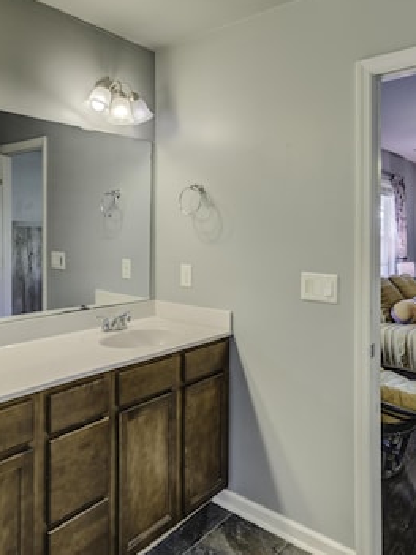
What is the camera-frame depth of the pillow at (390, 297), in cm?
418.6
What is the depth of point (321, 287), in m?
1.96
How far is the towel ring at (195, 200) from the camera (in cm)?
242.8
